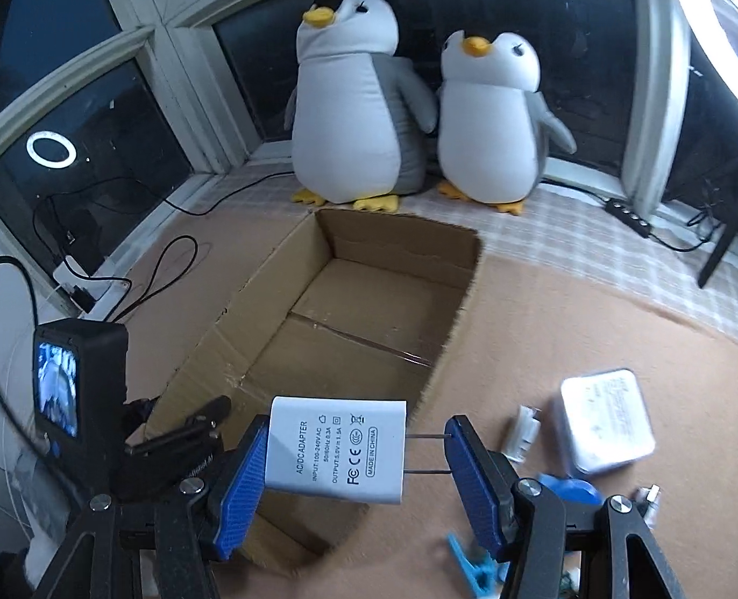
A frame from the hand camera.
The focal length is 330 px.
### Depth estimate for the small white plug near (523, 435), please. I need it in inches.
7.4 in

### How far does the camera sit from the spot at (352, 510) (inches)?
7.4 in

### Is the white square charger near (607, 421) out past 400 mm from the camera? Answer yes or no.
no

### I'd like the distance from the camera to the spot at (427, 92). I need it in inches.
12.7 in

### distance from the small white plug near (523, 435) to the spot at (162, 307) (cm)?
42.7 cm

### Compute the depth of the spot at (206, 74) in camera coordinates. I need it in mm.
456 mm

